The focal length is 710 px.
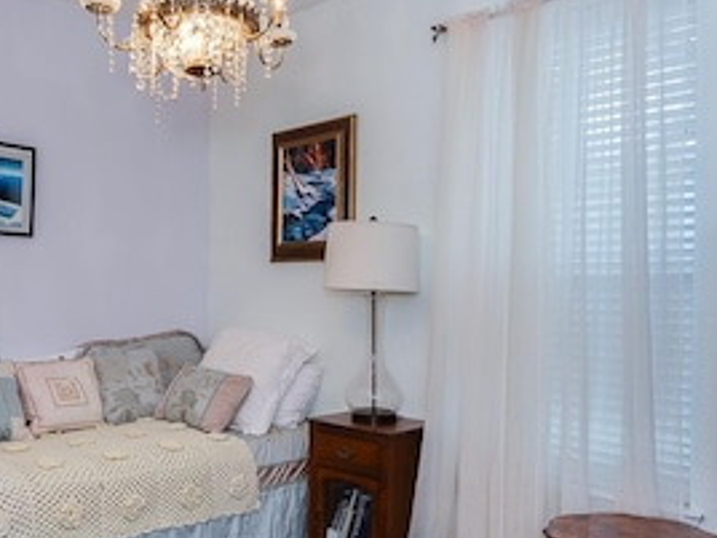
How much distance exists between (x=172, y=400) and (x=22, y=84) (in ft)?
5.81

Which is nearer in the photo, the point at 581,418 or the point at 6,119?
the point at 581,418

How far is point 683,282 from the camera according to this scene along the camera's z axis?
2548 millimetres

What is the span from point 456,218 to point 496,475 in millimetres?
1056

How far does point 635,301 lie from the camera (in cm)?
255

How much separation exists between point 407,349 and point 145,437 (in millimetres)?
1249

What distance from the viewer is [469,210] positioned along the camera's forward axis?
301cm

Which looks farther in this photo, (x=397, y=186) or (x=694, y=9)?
(x=397, y=186)

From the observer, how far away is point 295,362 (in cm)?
345

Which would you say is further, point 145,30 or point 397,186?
point 397,186

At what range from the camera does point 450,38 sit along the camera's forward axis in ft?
10.2

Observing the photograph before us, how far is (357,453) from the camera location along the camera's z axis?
298 cm

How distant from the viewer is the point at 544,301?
278cm

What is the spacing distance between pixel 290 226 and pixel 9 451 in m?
1.82

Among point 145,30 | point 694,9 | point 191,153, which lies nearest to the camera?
point 145,30

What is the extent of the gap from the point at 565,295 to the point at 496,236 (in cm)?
38

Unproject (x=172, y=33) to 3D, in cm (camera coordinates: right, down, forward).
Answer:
(-50, -62, 185)

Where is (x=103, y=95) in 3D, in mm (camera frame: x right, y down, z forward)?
(-1418, -948, 3780)

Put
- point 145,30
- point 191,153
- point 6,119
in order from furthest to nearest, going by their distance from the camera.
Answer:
point 191,153 → point 6,119 → point 145,30

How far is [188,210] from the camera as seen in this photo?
4.19m

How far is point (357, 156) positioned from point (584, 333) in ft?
4.72

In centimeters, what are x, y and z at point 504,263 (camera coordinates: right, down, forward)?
(56, -1, 292)

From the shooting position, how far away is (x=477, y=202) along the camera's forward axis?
2.99m
